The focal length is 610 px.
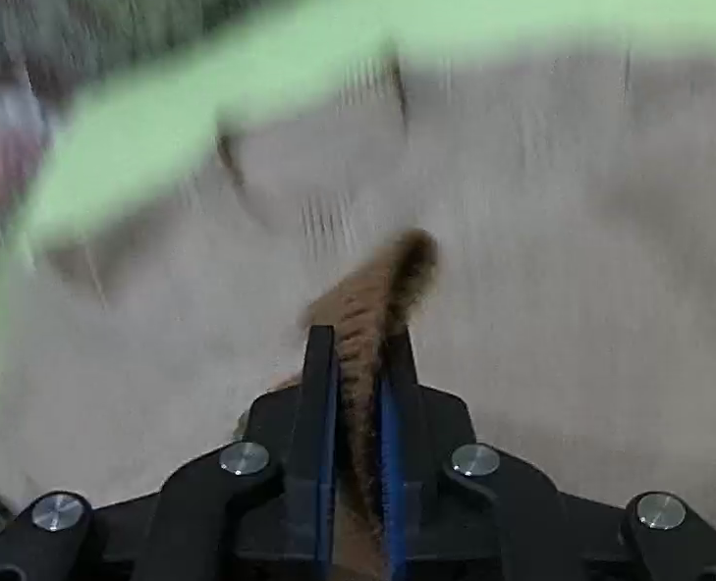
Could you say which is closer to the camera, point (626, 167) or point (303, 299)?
point (626, 167)

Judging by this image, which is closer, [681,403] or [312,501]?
[312,501]

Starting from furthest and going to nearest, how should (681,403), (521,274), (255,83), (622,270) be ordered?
(255,83), (521,274), (622,270), (681,403)

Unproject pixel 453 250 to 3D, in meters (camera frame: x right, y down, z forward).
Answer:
(0.041, -0.017, 0.258)

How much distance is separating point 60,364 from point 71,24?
0.34 meters

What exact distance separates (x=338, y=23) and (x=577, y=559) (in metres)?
0.38

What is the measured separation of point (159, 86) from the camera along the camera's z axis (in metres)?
0.48

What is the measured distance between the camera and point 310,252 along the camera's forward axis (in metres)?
0.30

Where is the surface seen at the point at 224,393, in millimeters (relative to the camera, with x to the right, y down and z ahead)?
(-64, 51, 286)

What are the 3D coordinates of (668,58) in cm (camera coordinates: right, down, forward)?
(13.3, -9.3, 21.8)

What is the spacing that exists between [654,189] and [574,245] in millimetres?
39

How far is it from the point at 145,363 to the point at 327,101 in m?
0.18

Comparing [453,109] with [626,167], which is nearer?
[626,167]

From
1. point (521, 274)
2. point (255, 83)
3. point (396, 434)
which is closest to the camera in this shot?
point (396, 434)

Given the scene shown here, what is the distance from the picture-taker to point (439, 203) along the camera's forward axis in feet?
0.89

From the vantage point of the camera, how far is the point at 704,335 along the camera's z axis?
0.585 ft

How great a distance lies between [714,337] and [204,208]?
290 millimetres

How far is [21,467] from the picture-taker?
327 mm

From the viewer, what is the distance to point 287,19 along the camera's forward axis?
1.363 ft

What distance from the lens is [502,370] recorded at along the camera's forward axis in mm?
219

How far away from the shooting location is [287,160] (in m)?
0.34

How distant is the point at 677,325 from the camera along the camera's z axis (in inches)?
7.36
